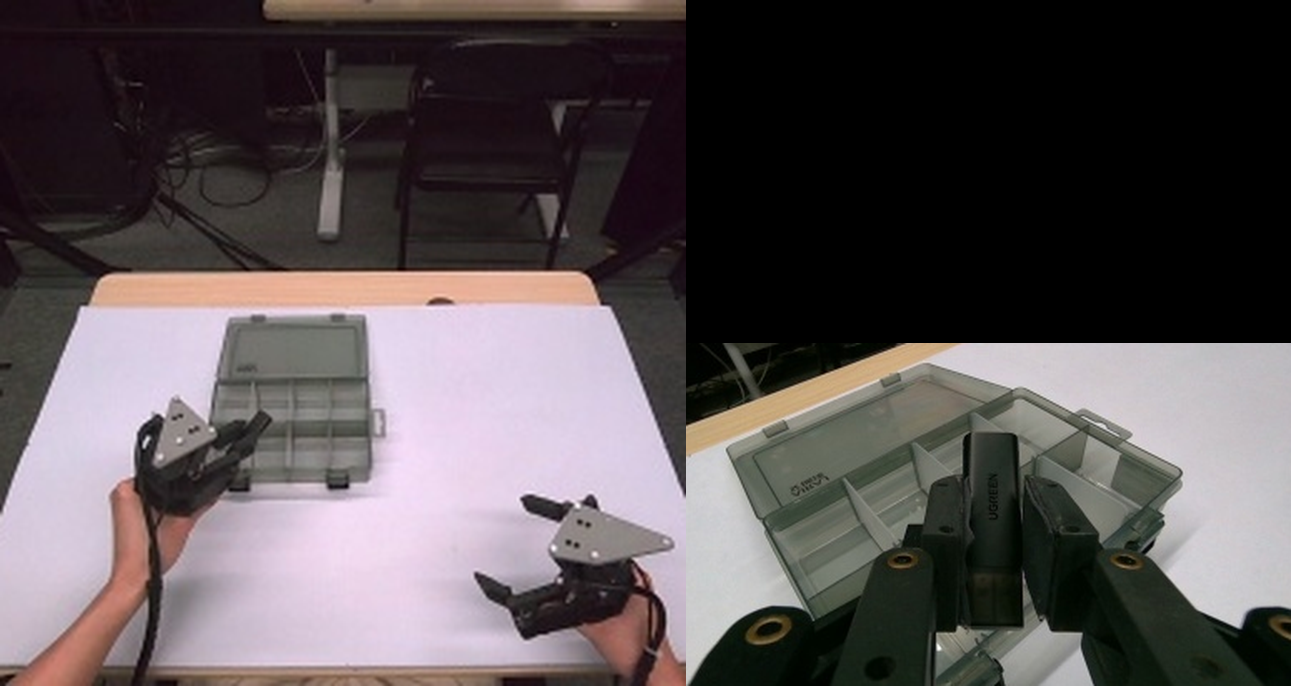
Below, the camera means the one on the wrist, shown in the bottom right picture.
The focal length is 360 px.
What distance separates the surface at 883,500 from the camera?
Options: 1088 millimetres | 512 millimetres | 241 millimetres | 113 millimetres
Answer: 241 millimetres
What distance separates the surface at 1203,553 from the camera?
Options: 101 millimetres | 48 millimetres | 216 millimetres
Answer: 216 millimetres
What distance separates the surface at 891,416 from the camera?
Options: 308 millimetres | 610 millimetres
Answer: 308 millimetres
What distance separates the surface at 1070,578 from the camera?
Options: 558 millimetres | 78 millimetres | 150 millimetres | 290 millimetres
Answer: 78 millimetres
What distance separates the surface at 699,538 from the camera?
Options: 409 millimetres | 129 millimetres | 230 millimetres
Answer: 230 millimetres
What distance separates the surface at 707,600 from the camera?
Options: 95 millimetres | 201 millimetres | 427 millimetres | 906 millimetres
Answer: 201 millimetres
